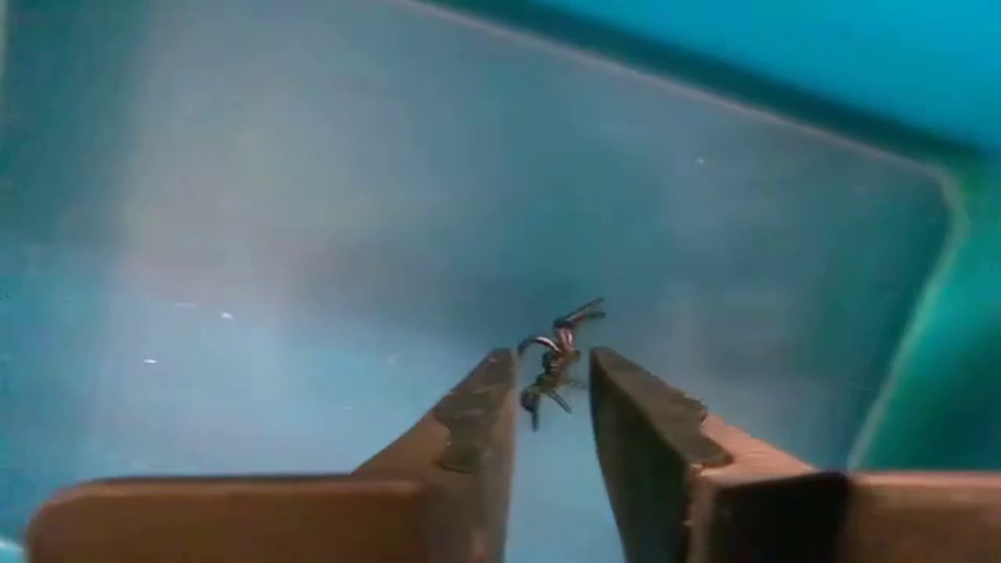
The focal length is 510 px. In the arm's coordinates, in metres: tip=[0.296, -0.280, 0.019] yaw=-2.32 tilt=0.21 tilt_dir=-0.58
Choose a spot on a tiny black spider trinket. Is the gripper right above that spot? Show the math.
Tiny black spider trinket: pixel (551, 358)
Going straight down, the gripper lands at: (553, 336)
Error right in the image ≈ 0.000 m
Error up in the image ≈ -0.006 m
Image right, in the arm's axes = (cos(yaw), sin(yaw)) = (cos(-2.32), sin(-2.32)) = (-0.681, -0.732)
Image up, in the arm's axes = (-sin(yaw), cos(yaw)) = (0.732, -0.681)
Move = error right · image right + error up · image up = 0.000 · (-0.681, -0.732) + (-0.006) · (0.732, -0.681) = (-0.004, 0.004) m
Goal = tip + move = (0.296, -0.280) + (-0.004, 0.004) = (0.292, -0.276) m
Distance to move = √((-0.004)² + 0.004²) = 0.006 m
Lined up (within 0.02 m)? 0.006 < 0.02, so yes
